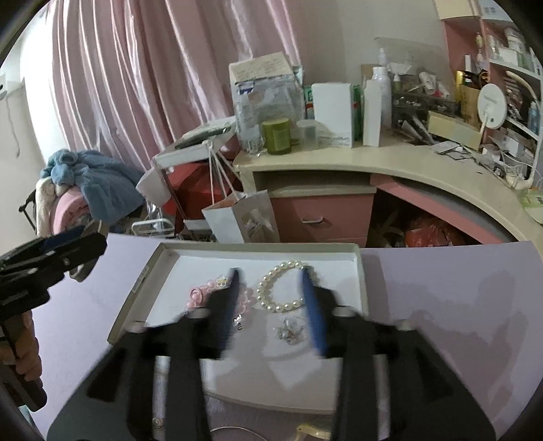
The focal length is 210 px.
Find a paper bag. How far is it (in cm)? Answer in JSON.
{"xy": [247, 219], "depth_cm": 58.3}
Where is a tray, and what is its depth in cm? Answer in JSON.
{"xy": [261, 371], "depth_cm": 16.7}
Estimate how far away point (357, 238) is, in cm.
67.6
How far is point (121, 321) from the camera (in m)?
0.206
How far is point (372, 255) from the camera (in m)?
0.252
